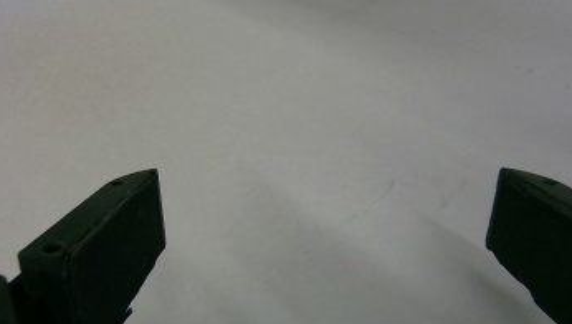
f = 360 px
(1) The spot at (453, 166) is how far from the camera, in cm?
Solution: roughly 13 cm
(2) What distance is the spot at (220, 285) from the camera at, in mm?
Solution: roughly 121 mm
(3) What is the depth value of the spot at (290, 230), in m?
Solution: roughly 0.13 m
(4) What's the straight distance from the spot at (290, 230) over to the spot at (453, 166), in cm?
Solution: roughly 6 cm
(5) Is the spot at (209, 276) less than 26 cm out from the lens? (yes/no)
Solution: yes
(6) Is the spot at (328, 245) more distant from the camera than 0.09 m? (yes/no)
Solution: yes
